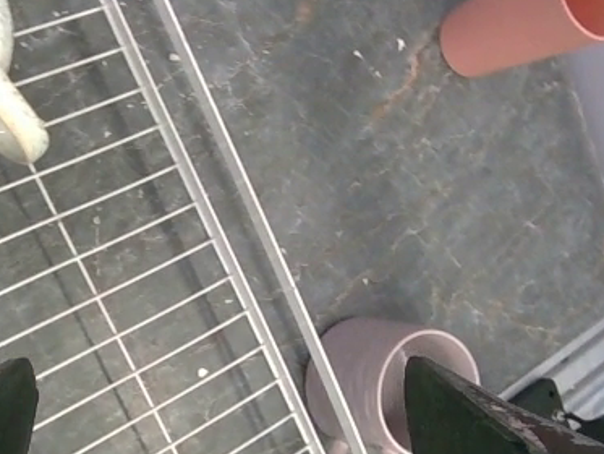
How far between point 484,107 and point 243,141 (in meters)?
0.252

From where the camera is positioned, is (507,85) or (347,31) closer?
(347,31)

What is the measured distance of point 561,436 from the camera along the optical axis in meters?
0.099

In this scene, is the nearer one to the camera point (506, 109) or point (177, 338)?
point (177, 338)

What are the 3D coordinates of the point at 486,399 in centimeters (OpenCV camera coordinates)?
(3.3, 3.1, 11.6)

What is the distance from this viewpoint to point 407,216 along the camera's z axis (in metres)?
0.553

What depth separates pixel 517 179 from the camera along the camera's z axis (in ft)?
2.054

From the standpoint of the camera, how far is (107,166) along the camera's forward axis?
42.3cm

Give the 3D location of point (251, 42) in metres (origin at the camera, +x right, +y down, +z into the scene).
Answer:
(-0.039, -0.139, 0.492)

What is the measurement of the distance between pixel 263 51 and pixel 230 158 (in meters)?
0.169

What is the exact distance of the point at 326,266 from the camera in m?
0.506

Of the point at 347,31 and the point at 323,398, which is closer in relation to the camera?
the point at 323,398

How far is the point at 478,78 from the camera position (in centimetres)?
61.1

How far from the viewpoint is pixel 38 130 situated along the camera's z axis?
30.4 centimetres

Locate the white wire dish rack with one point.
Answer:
(258, 247)

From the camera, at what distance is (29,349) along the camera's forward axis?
38.3cm

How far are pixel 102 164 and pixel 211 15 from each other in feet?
0.467

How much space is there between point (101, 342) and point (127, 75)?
185 mm
